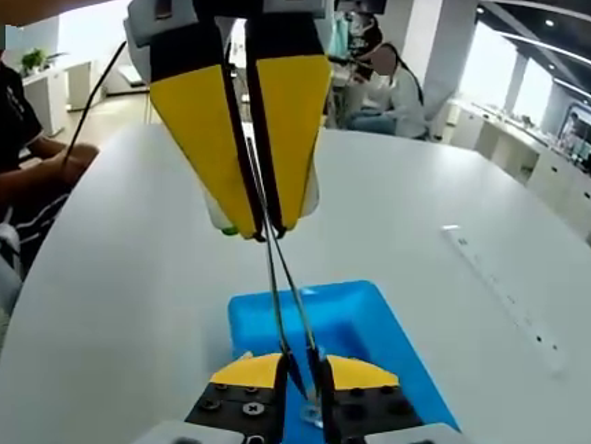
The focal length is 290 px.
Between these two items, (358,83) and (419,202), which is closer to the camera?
(419,202)

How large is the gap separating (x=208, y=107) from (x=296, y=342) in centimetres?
21.1

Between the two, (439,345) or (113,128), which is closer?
(439,345)

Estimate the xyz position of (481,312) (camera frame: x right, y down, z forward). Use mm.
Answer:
(224, 110, 288)

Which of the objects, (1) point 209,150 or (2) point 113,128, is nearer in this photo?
(1) point 209,150

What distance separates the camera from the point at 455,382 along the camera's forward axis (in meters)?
0.211

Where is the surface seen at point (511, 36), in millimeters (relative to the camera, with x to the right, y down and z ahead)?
(3784, -3330, 3278)

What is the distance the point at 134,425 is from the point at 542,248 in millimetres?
699

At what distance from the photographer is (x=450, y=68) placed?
3.310 m

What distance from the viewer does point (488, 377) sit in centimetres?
21.4

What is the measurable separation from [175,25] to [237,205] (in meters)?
0.064

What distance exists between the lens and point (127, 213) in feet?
1.110

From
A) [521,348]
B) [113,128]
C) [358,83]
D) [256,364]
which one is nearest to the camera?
[256,364]

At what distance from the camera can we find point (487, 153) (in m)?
2.522

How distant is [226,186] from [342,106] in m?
2.311

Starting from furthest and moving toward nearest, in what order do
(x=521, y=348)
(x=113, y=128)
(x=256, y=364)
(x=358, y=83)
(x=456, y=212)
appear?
1. (x=113, y=128)
2. (x=358, y=83)
3. (x=456, y=212)
4. (x=521, y=348)
5. (x=256, y=364)

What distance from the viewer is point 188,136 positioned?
7.0 cm

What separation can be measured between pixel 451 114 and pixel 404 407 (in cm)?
431.3

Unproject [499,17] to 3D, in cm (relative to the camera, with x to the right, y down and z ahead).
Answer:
(335.8, -346.4, 303.5)

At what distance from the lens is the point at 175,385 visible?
0.602 feet

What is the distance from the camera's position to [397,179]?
55.7cm

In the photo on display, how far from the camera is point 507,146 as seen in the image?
236.5 cm

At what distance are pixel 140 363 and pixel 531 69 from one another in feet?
20.494
